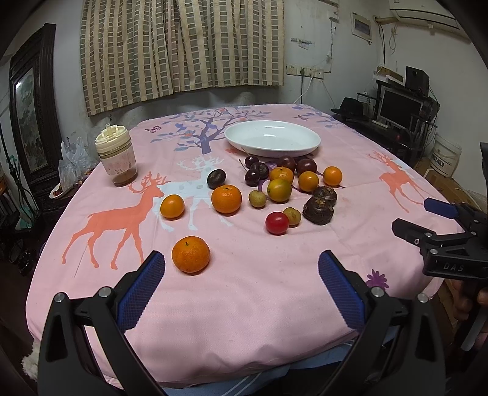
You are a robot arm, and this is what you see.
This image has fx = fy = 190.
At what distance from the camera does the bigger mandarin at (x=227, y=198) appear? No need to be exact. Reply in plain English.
The range from the camera to the bigger mandarin at (x=227, y=198) is 11 in.
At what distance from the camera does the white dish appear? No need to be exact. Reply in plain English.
The range from the camera to the white dish is 20 in.
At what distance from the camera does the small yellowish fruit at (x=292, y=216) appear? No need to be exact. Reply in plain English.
The range from the camera to the small yellowish fruit at (x=292, y=216) is 10 in.
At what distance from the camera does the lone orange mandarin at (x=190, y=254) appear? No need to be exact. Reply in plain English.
The range from the camera to the lone orange mandarin at (x=190, y=254) is 7 in.
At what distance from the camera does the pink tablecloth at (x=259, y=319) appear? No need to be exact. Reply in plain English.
The range from the camera to the pink tablecloth is 6 in.
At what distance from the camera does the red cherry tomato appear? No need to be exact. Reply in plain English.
The range from the camera to the red cherry tomato is 9 in.
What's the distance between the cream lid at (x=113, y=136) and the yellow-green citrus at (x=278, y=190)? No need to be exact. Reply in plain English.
Taking depth into account, the cream lid and the yellow-green citrus are 14 in apart.
